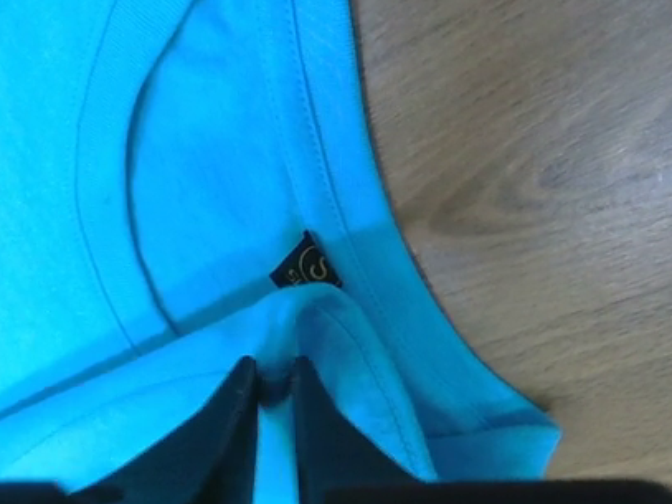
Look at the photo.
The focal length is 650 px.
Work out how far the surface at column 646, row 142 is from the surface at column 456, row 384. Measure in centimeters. 8.0 centimeters
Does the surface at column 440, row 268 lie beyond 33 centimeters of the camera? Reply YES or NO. NO
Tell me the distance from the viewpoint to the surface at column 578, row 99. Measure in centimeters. 15.1 centimeters
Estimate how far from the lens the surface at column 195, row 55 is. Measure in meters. 0.163 meters
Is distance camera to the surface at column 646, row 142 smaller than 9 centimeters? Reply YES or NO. NO
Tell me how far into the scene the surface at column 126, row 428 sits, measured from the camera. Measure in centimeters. 22.2 centimeters
